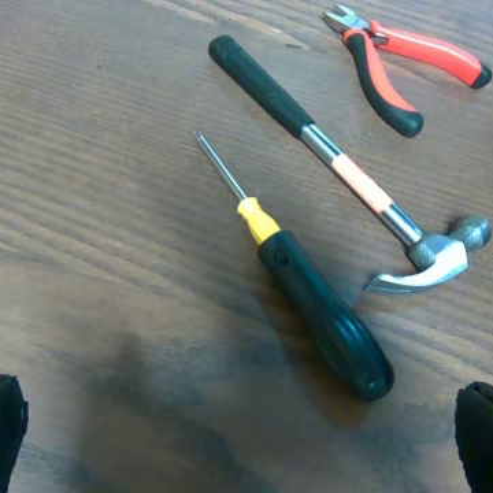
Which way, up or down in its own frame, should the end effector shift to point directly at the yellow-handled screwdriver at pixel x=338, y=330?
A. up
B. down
B
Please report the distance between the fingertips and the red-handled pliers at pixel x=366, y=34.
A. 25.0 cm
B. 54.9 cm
A
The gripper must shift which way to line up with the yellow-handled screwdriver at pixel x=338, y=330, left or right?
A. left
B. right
B
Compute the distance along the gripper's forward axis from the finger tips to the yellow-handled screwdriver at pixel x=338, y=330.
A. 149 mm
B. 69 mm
B
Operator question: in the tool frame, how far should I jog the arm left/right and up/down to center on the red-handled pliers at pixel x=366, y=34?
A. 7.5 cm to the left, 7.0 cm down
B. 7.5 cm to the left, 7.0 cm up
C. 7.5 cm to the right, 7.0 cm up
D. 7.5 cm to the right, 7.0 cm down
C
